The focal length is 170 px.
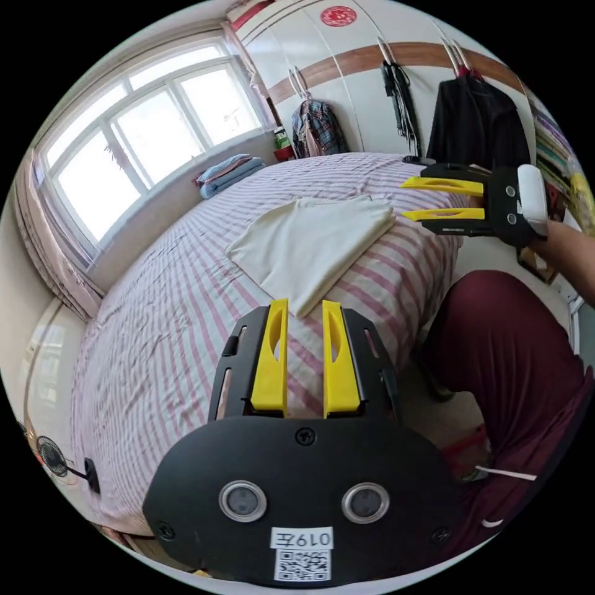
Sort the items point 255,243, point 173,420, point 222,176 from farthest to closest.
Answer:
1. point 222,176
2. point 255,243
3. point 173,420

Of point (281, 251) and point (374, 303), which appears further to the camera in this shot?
point (281, 251)

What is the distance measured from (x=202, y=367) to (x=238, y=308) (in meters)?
0.161

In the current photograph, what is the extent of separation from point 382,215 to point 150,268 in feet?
5.038

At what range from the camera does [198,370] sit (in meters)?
0.337

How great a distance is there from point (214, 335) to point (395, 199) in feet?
2.143

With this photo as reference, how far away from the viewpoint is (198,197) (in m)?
2.003

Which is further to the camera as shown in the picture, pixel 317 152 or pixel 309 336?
pixel 317 152

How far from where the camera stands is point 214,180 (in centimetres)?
158.5

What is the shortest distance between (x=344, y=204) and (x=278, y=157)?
296.0cm

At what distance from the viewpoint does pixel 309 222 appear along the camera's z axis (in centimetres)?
48.0

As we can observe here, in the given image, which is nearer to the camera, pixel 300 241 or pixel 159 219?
pixel 300 241

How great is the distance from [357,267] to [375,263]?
0.038 m

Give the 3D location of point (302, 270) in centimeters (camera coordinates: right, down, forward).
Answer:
(0.6, -6.6, 37.8)

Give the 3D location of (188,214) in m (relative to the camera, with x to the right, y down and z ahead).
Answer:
(-1.339, -1.032, 1.696)

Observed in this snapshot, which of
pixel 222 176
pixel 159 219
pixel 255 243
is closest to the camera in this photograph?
pixel 255 243

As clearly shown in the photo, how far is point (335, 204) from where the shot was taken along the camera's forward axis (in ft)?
1.544

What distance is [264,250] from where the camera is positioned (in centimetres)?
48.2

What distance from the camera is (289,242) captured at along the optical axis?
45.8 centimetres

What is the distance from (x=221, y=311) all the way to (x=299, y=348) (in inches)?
9.85

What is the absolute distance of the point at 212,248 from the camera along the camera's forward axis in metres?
0.716

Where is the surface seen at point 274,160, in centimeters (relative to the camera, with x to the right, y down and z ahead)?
(-42.8, -242.6, 244.3)

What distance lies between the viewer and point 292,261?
409mm
